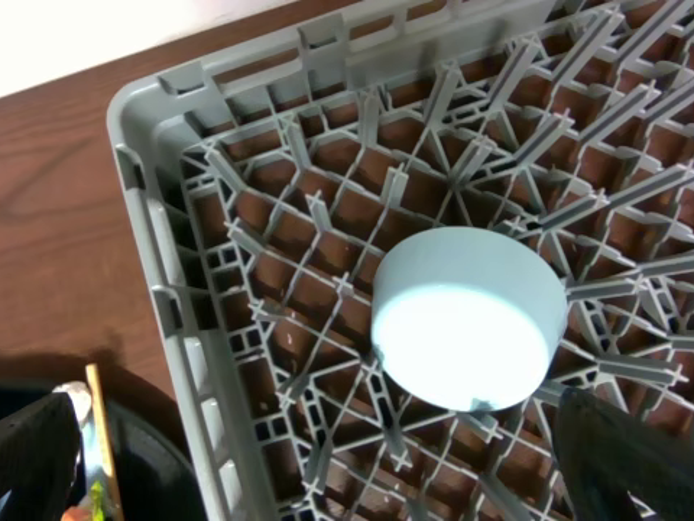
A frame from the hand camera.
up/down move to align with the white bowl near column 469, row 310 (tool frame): Down: 56 mm.
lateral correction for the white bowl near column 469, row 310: Right.
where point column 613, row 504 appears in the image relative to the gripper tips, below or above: Below.
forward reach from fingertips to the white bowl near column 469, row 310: 142 mm.
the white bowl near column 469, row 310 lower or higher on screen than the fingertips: Higher.
